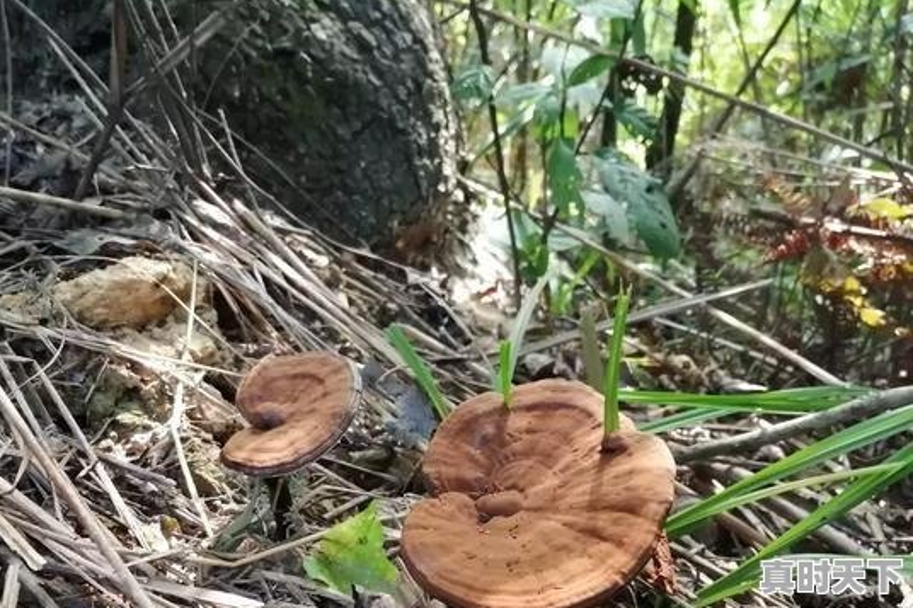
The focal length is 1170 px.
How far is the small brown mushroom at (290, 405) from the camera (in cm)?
53.8
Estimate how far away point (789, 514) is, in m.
0.678
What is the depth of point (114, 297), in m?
0.683
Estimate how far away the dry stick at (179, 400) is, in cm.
61.5
